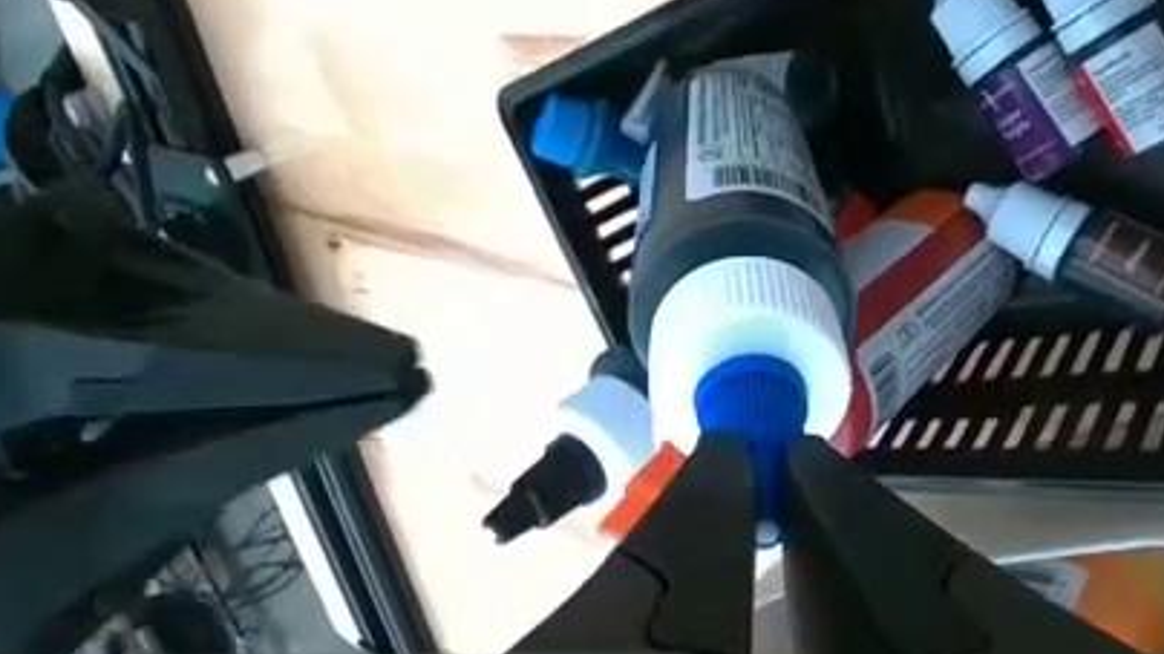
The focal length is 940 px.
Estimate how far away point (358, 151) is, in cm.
39.7
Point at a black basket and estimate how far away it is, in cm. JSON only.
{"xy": [1093, 404], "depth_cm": 18.5}
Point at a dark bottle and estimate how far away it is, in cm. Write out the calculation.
Location: (1081, 246)
Edge pixels: (1061, 285), (1091, 210)
Size in the image = √((1091 - 1061)² + (285 - 210)²) = 81 px
Physical size ≈ 1.6 cm
Depth = focal length × physical size / size in the image = 940 × 1.6 / 81 = 18.6 cm
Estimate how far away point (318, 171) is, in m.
0.428
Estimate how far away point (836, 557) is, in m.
0.076
